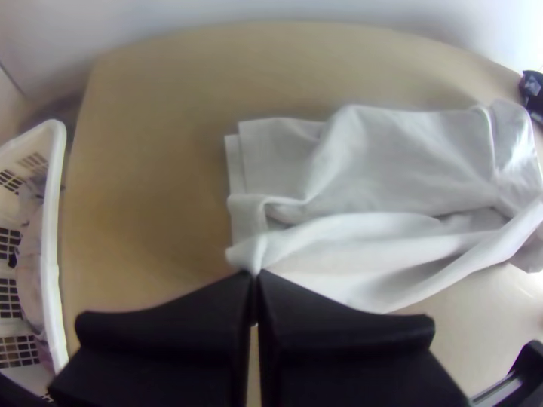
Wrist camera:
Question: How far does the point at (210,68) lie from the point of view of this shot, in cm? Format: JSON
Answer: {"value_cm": 33.0}

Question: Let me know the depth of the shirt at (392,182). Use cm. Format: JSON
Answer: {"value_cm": 28.1}

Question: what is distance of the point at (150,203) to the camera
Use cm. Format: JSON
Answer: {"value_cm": 26.9}

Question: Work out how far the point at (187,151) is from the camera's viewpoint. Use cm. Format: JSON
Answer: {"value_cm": 28.9}

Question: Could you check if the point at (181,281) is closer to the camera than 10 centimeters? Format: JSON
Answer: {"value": false}

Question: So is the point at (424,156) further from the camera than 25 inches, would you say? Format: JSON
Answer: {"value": false}

